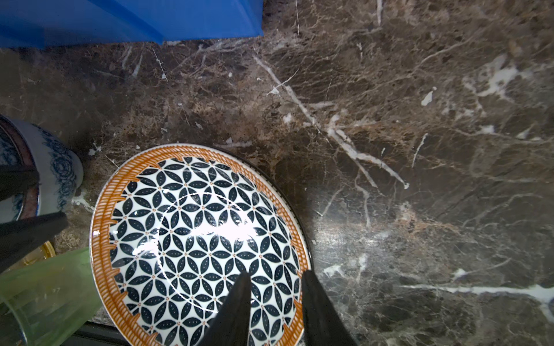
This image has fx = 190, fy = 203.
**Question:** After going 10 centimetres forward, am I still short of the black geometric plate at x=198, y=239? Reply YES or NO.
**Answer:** NO.

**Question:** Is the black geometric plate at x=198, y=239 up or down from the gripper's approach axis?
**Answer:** down

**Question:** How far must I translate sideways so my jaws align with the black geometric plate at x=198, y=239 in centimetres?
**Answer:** 7.7 to the left

